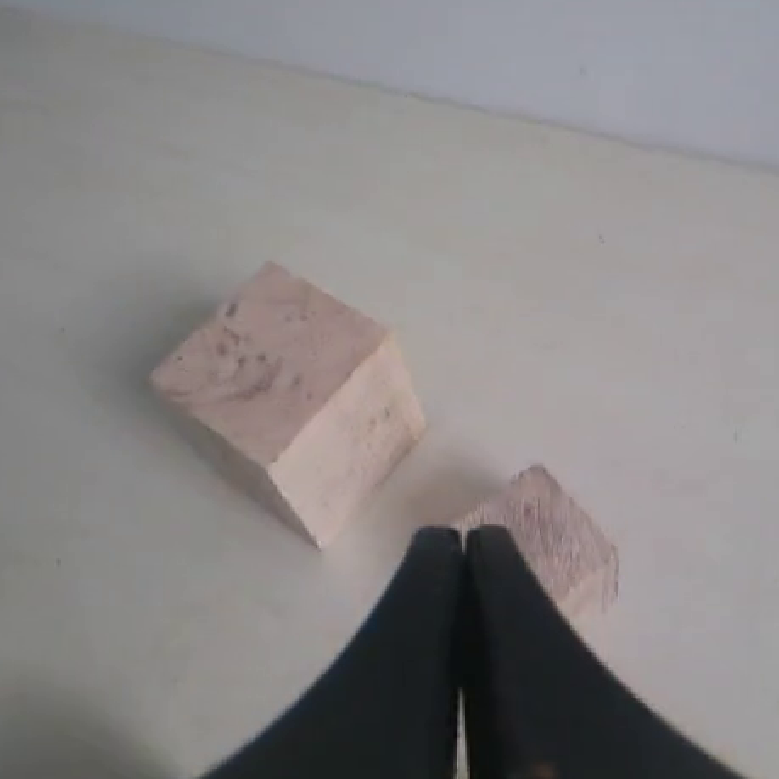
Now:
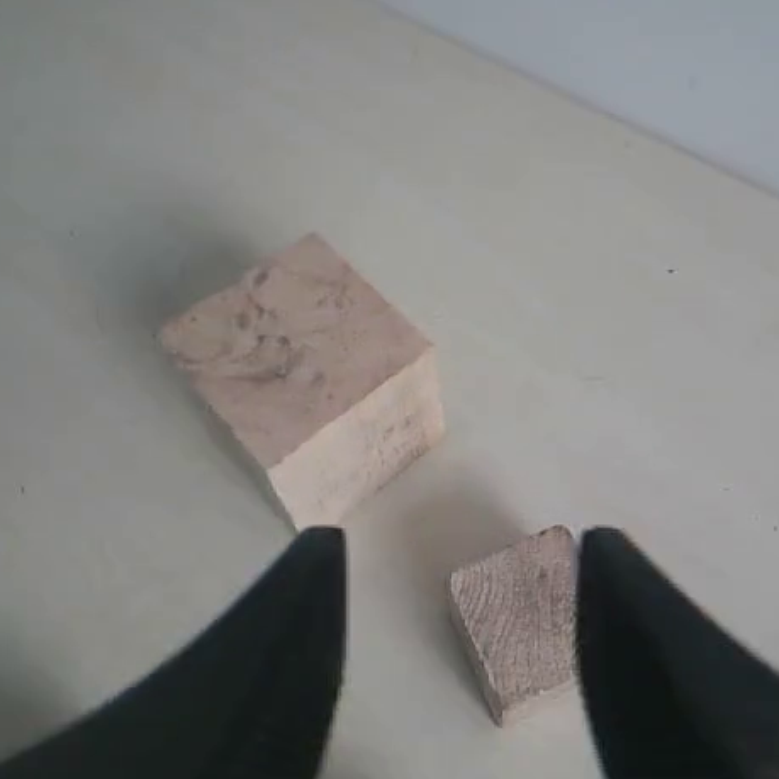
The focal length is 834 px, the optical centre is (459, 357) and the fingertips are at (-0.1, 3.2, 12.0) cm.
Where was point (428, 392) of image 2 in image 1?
[400, 382]
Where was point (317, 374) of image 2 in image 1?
[295, 379]
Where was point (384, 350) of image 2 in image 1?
[349, 345]
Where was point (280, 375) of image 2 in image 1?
[263, 388]
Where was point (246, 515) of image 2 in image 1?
[262, 534]
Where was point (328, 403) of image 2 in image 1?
[308, 401]
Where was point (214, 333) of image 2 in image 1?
[199, 366]
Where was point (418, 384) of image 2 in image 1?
[387, 372]
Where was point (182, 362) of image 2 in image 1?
[174, 396]
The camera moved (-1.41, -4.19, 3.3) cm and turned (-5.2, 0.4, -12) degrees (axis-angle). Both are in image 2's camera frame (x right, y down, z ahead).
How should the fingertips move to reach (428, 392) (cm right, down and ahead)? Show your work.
Same point in image 1: (400, 382)
Lens distortion: small
With the camera's turn undone = (400, 382) rotated by (5.2, -0.4, 12) degrees = (398, 293)
Parallax in y = 293 - 392 = -99 px
Pixels from centre = 293 - 357 = -64 px
Depth = (focal length * move down - pixels from centre * move ahead) / parallax = (834 * (-4.19) - (-64) * 3.3) / (-99) = (-3494.46 - (-211.2)) / (-99) = -3283.26 / (-99) = 33.2 cm
Right of the camera = (x - centre x) * depth / focal length = (428 - 459) * 33.2 / 834 = -1.2 cm
Down from the camera = (y - centre y) * depth / focal length = (392 - 357) * 33.2 / 834 = 1.4 cm
From the fingertips = (right, down, depth) - fingertips = (-1.2, 1.4, 33.2) - (-0.1, 3.2, 12.0) = (-1.1, -1.8, 21.2) cm
Is that point where the fingertips would close? no
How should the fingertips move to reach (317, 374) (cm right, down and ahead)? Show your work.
Same point in image 1: (295, 379)
Lens distortion: small
With the camera's turn undone = (295, 379) rotated by (5.2, -0.4, 12) degrees = (295, 268)
Parallax in y = 268 - 374 = -106 px
Pixels from centre = 268 - 357 = -89 px
Depth = (focal length * move down - pixels from centre * move ahead) / parallax = (834 * (-4.19) - (-89) * 3.3) / (-106) = (-3494.46 - (-293.7)) / (-106) = -3200.76 / (-106) = 30.2 cm
Right of the camera = (x - centre x) * depth / focal length = (317 - 459) * 30.2 / 834 = -5.1 cm
Down from the camera = (y - centre y) * depth / focal length = (374 - 357) * 30.2 / 834 = 0.6 cm
From the fingertips = (right, down, depth) - fingertips = (-5.1, 0.6, 30.2) - (-0.1, 3.2, 12.0) = (-5.0, -2.6, 18.2) cm
Is that point where the fingertips would close? no
